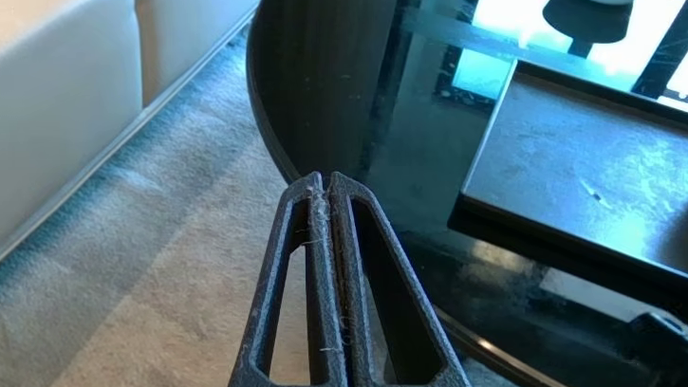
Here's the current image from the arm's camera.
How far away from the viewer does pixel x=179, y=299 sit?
Around 38.0 in.
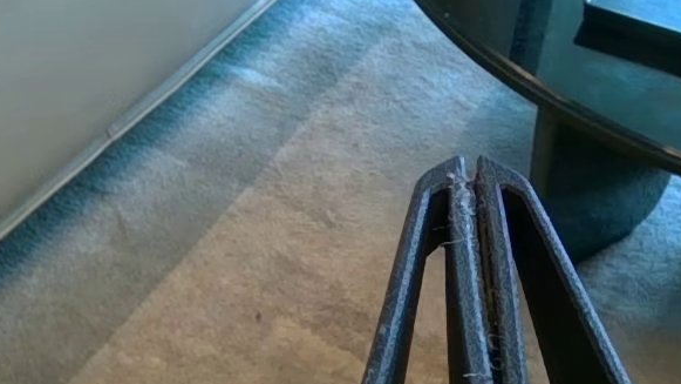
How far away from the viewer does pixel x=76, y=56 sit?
Around 36.7 in.
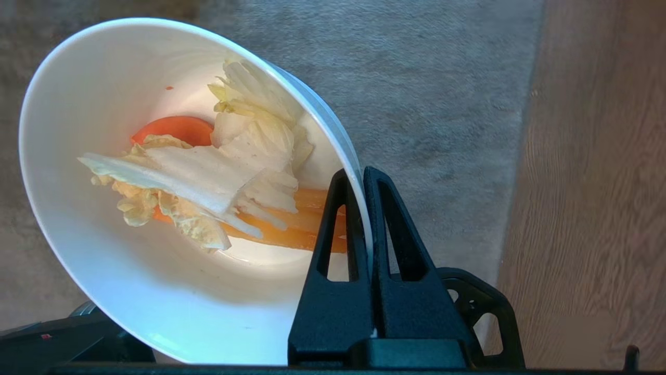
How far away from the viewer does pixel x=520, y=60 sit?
Around 25.5 in.
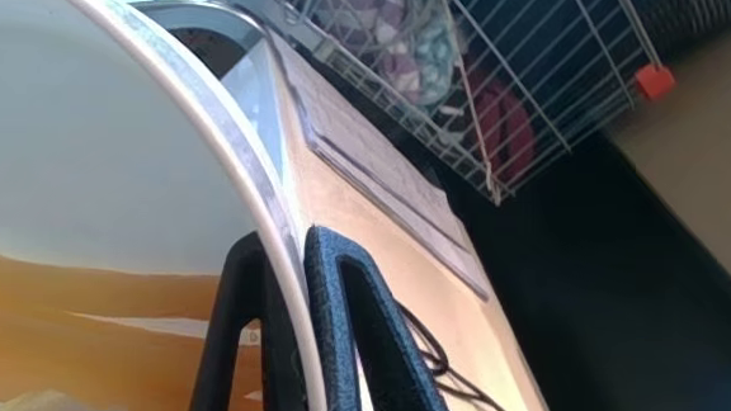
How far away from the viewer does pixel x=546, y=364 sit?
Around 38.0 in.
